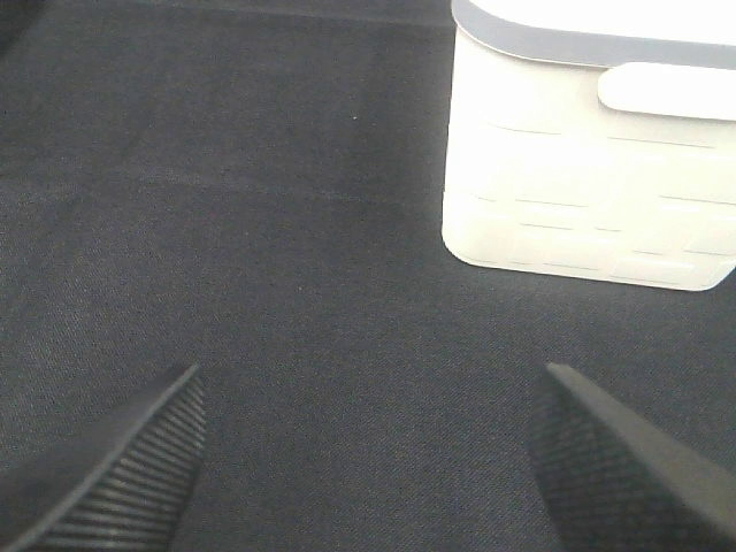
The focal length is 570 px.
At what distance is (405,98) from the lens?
59.2cm

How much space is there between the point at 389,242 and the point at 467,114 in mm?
154

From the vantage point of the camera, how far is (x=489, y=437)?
36.5cm

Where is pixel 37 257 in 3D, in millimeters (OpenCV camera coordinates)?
(-254, 1, 447)

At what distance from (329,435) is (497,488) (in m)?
0.106

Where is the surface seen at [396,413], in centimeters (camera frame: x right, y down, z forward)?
(1.8, 10.2, 37.3)

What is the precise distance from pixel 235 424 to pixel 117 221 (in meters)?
0.210

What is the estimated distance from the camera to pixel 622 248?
1.318 ft

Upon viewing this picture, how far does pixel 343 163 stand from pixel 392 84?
134 mm

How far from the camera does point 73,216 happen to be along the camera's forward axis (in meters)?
0.474

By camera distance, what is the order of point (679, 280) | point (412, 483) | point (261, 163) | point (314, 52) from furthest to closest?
1. point (314, 52)
2. point (261, 163)
3. point (679, 280)
4. point (412, 483)

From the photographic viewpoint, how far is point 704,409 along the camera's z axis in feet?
1.251

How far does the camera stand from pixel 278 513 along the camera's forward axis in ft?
1.093

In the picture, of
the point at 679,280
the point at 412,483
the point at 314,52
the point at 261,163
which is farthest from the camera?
the point at 314,52

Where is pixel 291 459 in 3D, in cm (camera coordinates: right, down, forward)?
(-4.7, 12.4, 35.3)

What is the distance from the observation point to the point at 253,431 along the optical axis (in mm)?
363

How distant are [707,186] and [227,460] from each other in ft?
1.086

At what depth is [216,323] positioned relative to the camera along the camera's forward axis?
0.413 meters

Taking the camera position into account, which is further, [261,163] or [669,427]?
[261,163]

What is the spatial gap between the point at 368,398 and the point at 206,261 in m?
0.169

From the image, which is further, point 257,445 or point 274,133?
point 274,133

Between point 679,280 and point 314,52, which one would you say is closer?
point 679,280

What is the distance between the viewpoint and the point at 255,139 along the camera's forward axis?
0.544 metres
